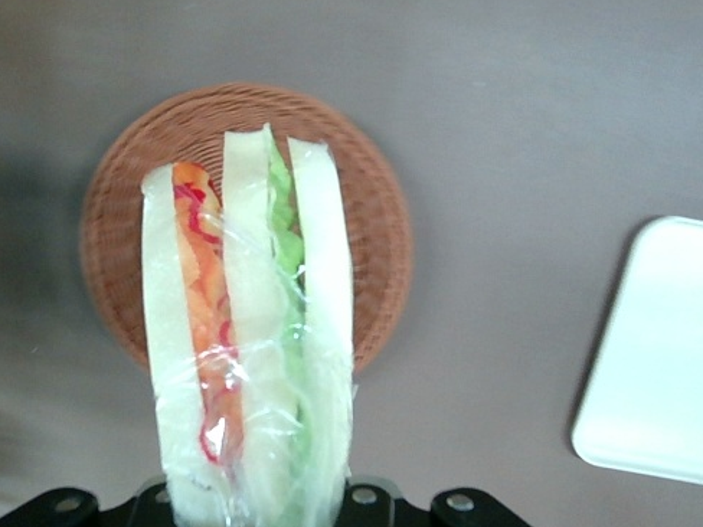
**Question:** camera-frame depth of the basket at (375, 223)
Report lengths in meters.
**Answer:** Roughly 0.503 metres

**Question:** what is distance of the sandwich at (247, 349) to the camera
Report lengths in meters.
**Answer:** Roughly 0.122 metres

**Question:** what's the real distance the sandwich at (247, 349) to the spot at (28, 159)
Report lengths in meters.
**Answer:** Roughly 0.505 metres

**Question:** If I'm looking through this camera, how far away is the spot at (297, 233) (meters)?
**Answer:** Roughly 0.130 metres

